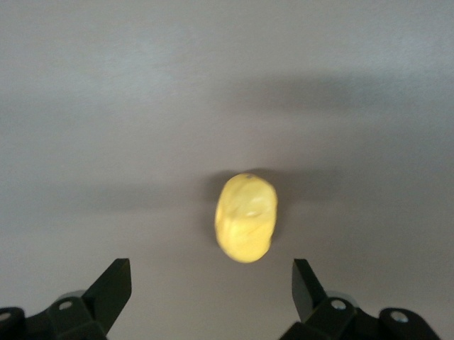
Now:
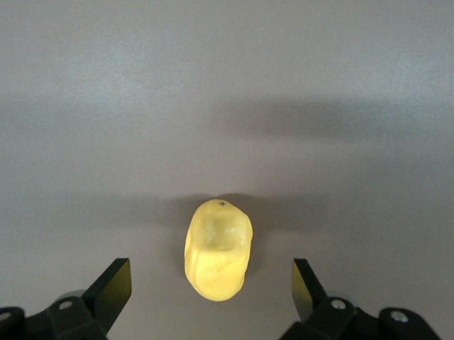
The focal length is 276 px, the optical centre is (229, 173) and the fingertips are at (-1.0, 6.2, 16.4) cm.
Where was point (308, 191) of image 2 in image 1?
[323, 163]
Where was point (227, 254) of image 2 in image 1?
[255, 220]
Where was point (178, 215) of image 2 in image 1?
[208, 190]
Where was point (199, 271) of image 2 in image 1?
[232, 236]
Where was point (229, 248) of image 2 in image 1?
[257, 214]
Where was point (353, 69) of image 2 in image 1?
[361, 49]
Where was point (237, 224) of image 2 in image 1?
[263, 193]
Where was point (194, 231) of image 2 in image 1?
[224, 202]
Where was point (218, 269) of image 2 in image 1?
[248, 233]
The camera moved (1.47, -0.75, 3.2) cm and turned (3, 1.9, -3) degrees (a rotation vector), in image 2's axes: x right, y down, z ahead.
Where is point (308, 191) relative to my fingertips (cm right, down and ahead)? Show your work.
Same point in image 1: (323, 163)
Lens distortion: small
With the camera's turn undone = (323, 163) rotated by (-3, -1.9, 3) degrees = (313, 182)
Disparity in y = 182 - 191 = -9 px, too small to triangulate
Depth: about 24.9 cm
Right of the camera = (x - centre x) * depth / focal length = (308 - 229) * 24.9 / 276 = 7.1 cm
Down from the camera = (y - centre y) * depth / focal length = (191 - 173) * 24.9 / 276 = 1.6 cm
From the fingertips = (right, down, depth) - fingertips = (7.1, 1.6, 24.9) - (-1.0, 6.2, 16.4) = (8.1, -4.6, 8.5) cm
Is that point where the fingertips would close? no
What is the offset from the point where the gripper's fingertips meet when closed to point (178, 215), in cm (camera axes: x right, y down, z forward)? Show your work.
Same point in image 1: (208, 190)
Lens distortion: small
With the camera's turn undone = (208, 190) rotated by (-3, -1.9, 3) degrees = (197, 203)
Disparity in x = 197 - 178 = 19 px
Pixels from centre = 197 - 229 = -32 px
Depth = (focal length * move right - pixels from centre * move ahead) / disparity = (276 * 1.47 - (-32) * 3.2) / 19 = (405.72 - (-102.4)) / 19 = 508.12 / 19 = 26.7 cm
Right of the camera = (x - centre x) * depth / focal length = (178 - 229) * 26.7 / 276 = -4.9 cm
Down from the camera = (y - centre y) * depth / focal length = (215 - 173) * 26.7 / 276 = 4.1 cm
From the fingertips = (right, down, depth) - fingertips = (-4.9, 4.1, 26.7) - (-1.0, 6.2, 16.4) = (-3.9, -2.1, 10.3) cm
Is that point where the fingertips would close? no
